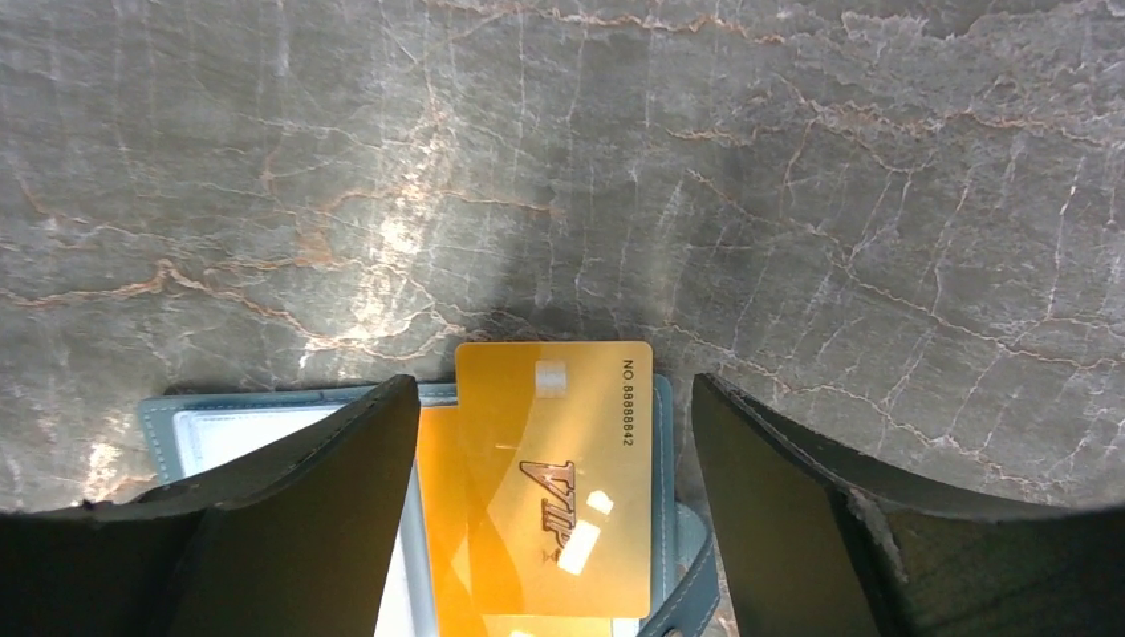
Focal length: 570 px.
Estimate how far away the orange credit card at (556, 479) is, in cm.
16.2
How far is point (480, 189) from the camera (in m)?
0.154
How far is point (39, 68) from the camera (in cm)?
15.3
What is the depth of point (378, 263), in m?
0.161
